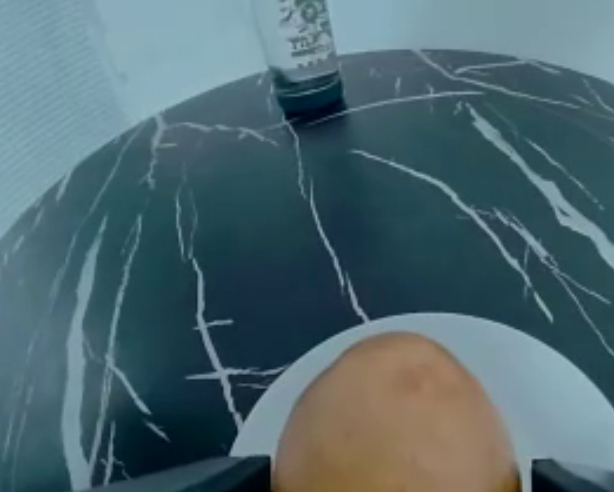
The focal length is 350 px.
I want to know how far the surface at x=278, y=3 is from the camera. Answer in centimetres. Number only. 30.0
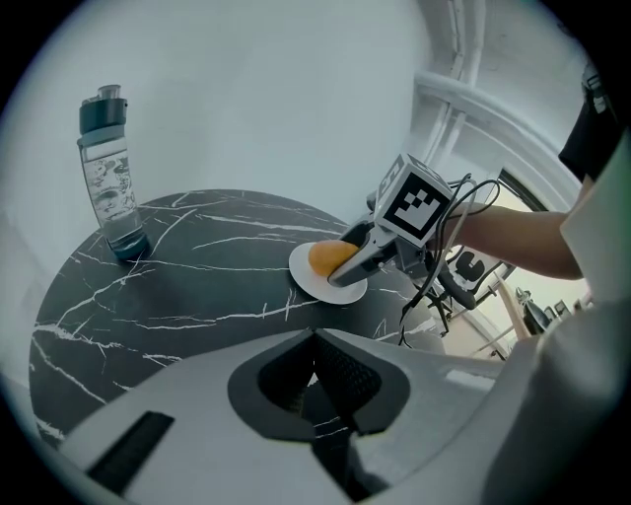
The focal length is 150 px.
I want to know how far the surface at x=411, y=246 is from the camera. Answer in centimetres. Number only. 14.9
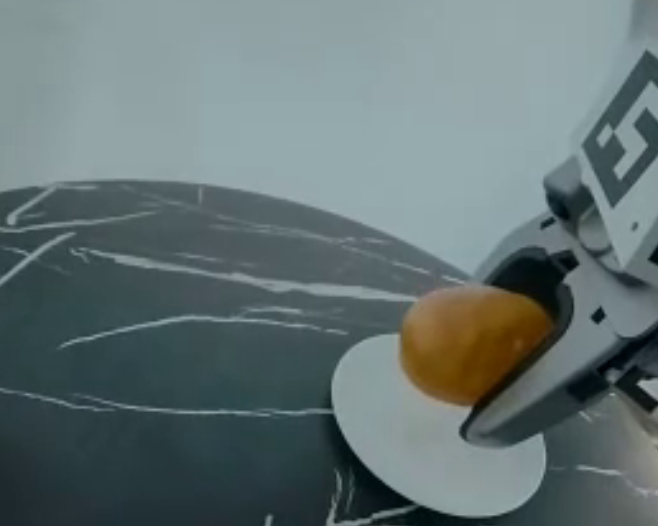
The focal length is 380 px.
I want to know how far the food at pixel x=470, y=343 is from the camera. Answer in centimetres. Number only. 17.3
